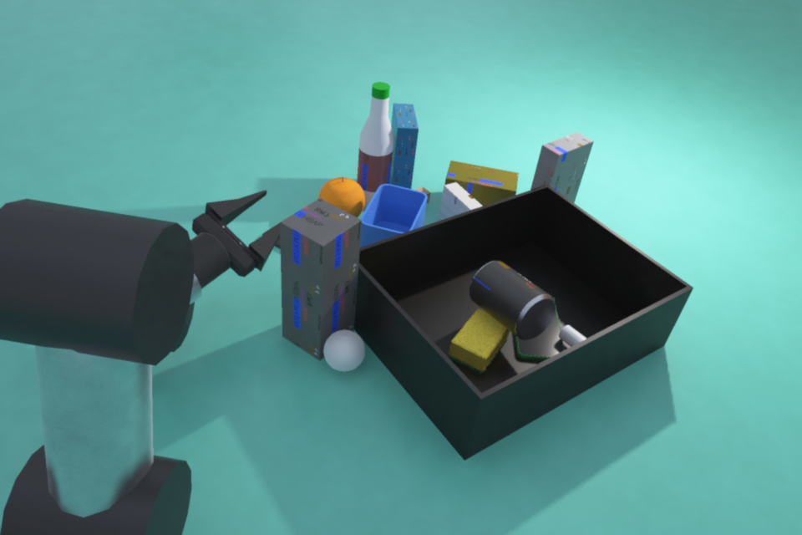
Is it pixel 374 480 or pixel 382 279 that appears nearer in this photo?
pixel 374 480

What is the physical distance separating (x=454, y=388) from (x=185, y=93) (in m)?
1.054

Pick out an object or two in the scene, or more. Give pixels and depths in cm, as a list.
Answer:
- sponge (478, 342): 94.2 cm
- can (512, 300): 91.9 cm

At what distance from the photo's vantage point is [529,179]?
1372 mm

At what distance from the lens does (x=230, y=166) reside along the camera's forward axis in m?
1.299

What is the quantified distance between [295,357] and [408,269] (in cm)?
22.5

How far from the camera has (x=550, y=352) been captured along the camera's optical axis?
38.53 inches

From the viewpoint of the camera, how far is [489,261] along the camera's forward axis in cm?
114.4

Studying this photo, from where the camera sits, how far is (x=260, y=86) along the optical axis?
62.16 inches

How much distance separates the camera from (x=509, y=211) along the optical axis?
110.1 cm

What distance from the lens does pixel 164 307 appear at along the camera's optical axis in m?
0.465

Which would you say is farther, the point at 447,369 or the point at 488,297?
the point at 488,297

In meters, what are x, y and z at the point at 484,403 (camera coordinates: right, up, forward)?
(0.096, -0.157, 0.769)

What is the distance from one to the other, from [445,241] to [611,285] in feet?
0.914

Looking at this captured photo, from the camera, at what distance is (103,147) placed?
1.308m

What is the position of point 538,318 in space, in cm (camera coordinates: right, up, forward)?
(19.1, -7.2, 92.8)

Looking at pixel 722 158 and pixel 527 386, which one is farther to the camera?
pixel 722 158

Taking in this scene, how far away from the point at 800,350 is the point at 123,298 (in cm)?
103.0
